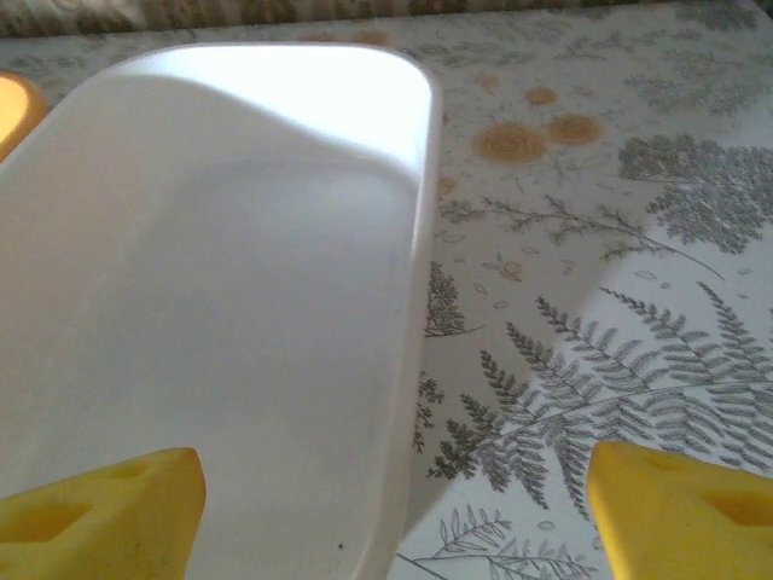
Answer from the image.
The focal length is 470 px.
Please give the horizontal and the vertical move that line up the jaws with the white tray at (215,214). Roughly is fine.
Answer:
0.09 metres left, then 0.00 metres up
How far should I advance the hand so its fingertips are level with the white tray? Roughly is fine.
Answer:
0.17 metres
